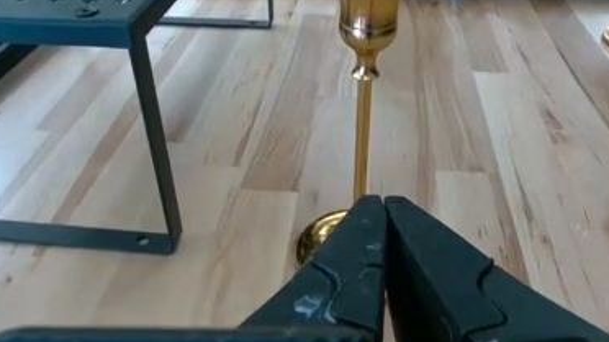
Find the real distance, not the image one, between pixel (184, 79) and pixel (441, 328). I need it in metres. 0.422 metres
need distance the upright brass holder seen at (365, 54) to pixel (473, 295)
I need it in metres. 0.160 metres
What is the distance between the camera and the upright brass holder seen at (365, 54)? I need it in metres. 0.212 metres
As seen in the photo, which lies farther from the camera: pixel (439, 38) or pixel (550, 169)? Pixel (439, 38)
